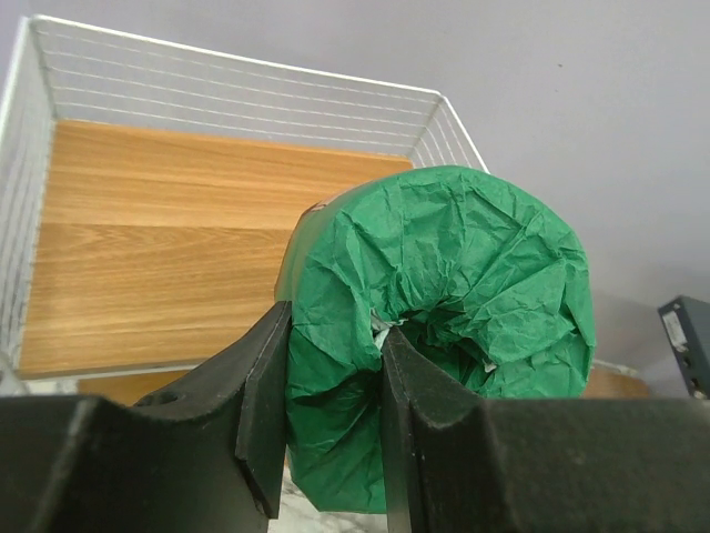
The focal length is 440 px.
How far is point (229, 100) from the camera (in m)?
0.329
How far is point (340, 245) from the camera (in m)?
0.117
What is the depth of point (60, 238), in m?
0.255
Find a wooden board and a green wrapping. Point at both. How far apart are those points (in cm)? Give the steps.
Wooden board: at (169, 224), depth ~ 28.8 cm
Green wrapping: at (445, 252), depth ~ 12.6 cm
Difference across the image ~ 15.3 cm
Depth difference = 28.8 - 12.6 = 16.2 cm
Total distance = sqrt(difference across the image**2 + depth difference**2) = sqrt(15.3**2 + 16.2**2) = 22.3 cm
